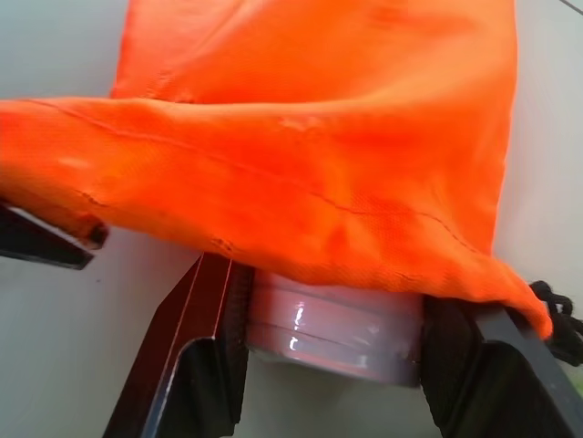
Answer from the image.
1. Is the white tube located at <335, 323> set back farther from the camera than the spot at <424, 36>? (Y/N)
N.
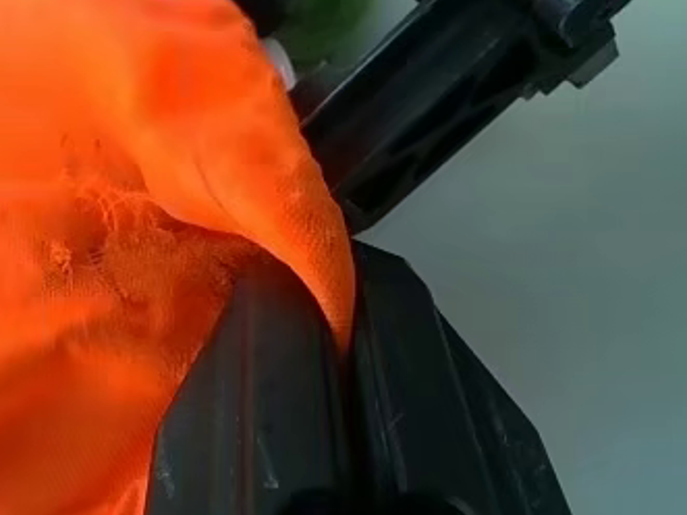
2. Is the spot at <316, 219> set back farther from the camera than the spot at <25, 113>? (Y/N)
N.
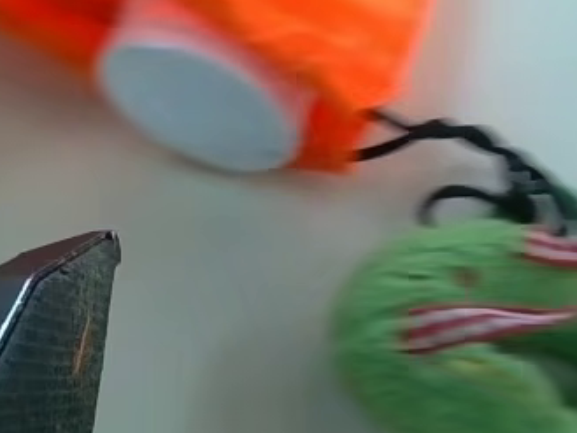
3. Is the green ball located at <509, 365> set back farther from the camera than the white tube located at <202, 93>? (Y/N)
N.
